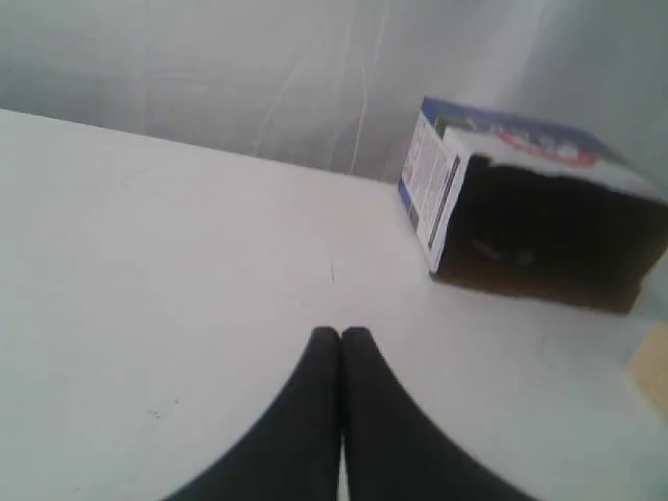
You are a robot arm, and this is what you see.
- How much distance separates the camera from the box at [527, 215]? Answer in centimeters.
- Depth: 49.5 cm.
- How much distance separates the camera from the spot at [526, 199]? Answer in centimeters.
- Depth: 48.4 cm.
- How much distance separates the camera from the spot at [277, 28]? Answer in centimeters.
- Depth: 64.1 cm.
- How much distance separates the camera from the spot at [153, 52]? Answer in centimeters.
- Depth: 66.3 cm.
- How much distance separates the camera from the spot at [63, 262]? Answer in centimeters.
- Depth: 41.9 cm.
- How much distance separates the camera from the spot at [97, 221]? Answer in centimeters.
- Depth: 48.5 cm.
